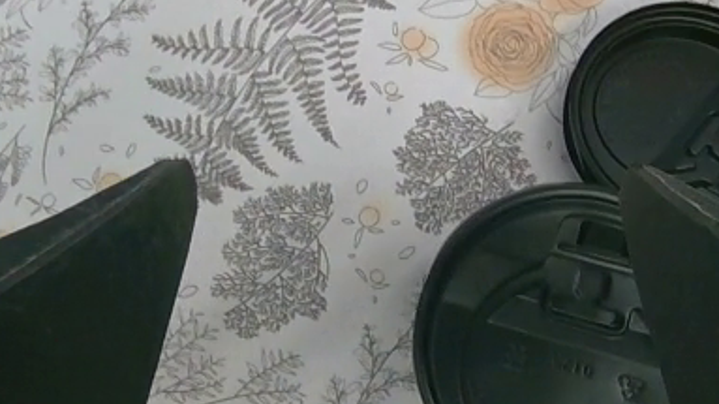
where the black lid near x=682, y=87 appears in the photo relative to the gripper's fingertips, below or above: Above
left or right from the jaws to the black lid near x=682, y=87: Right
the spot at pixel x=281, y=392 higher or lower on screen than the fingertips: Lower
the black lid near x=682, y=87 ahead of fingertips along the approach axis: 0.11 m
